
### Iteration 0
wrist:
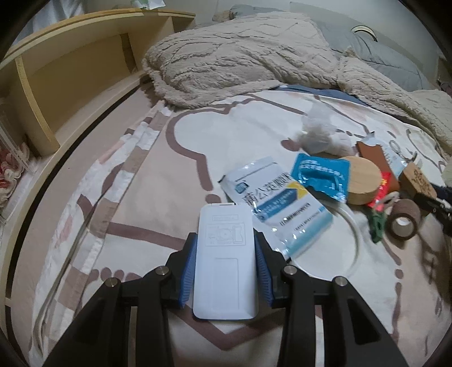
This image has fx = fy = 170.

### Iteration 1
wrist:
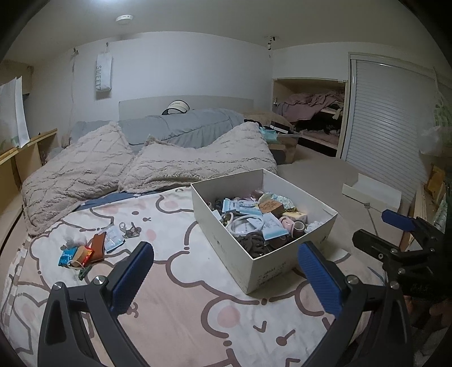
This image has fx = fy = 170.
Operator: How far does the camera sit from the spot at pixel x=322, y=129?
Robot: 126.7 cm
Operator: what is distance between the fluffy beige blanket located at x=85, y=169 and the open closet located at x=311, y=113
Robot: 153.5 cm
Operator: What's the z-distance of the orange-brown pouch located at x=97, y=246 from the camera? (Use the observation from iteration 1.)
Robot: 36.3 cm
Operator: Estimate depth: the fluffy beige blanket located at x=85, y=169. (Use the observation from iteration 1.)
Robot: 58.2 cm
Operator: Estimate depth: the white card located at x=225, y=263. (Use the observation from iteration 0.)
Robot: 10.2 cm
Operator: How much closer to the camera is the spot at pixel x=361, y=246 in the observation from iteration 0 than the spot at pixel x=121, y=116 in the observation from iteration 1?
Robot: 90.8 cm
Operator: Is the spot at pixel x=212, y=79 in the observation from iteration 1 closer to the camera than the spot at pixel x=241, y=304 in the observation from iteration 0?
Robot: no
